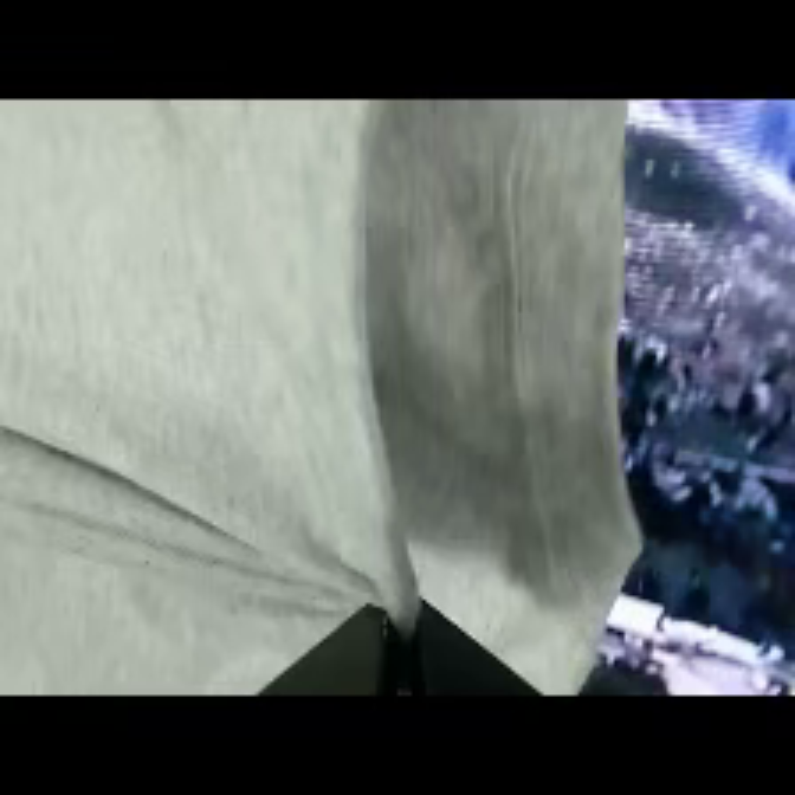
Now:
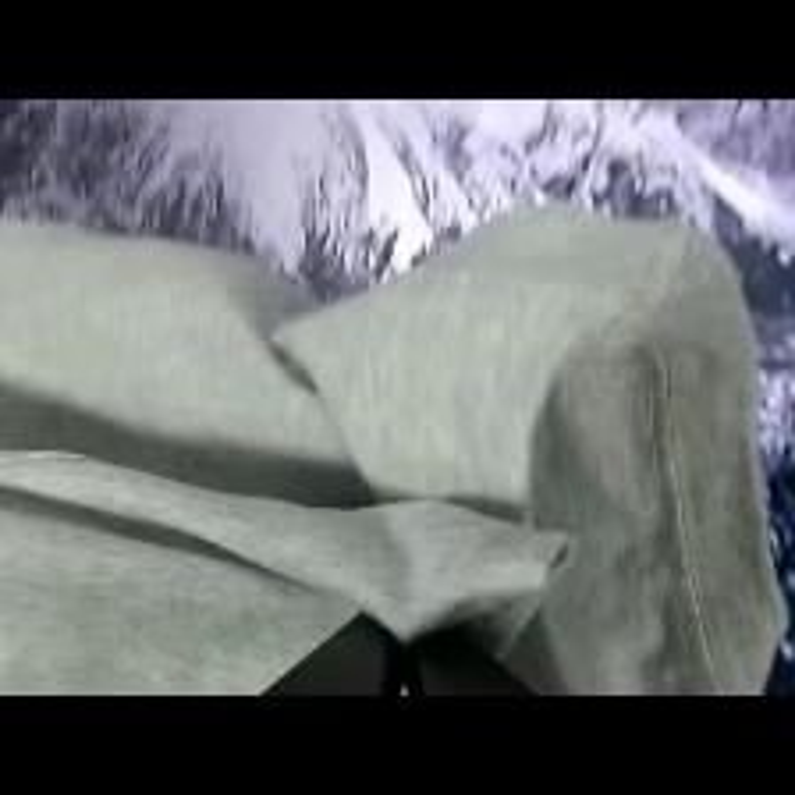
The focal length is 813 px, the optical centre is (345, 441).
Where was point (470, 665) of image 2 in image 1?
on the gripper
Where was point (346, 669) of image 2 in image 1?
on the gripper
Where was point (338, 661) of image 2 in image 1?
on the gripper
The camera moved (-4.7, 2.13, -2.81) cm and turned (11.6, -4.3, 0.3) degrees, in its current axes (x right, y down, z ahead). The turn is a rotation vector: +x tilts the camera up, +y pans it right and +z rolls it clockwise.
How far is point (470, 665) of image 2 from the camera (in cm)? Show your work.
In image 1: it moves with the camera, so can't triangulate
Depth ≈ 14.7 cm
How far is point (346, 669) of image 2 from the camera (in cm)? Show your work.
In image 1: it moves with the camera, so can't triangulate
Depth ≈ 14.6 cm
